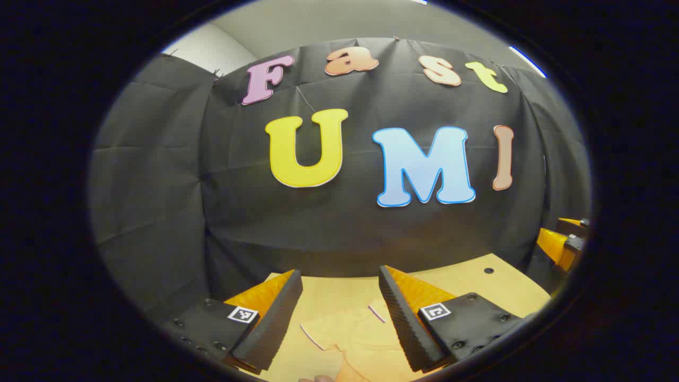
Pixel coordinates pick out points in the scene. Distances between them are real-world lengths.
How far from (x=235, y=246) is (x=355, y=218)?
0.580 meters

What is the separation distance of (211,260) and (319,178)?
75.9cm

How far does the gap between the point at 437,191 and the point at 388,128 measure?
35.0 cm

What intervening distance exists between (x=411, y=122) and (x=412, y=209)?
0.410 meters

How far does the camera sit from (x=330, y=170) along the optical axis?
0.657 meters

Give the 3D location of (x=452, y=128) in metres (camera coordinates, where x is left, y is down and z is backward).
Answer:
(-0.467, -0.315, -0.531)

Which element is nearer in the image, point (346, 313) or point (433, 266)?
point (346, 313)

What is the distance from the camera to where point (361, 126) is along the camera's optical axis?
65.4 centimetres

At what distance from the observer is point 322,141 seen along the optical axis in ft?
2.165

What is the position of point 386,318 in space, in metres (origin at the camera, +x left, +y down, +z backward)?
(-0.154, 0.458, -0.400)

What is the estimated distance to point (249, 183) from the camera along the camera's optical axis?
2.169 ft

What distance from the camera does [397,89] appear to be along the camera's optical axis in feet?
1.932

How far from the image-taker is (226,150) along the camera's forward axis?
66.3cm

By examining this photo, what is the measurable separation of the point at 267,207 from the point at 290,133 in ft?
1.214

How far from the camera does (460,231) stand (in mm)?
561

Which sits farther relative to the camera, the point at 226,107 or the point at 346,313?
the point at 226,107

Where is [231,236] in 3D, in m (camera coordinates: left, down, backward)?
(0.510, 0.221, -0.656)

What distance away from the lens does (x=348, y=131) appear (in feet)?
2.179

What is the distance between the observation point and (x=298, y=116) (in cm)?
66.6

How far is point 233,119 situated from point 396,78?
33.26 inches

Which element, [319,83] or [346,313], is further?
[319,83]
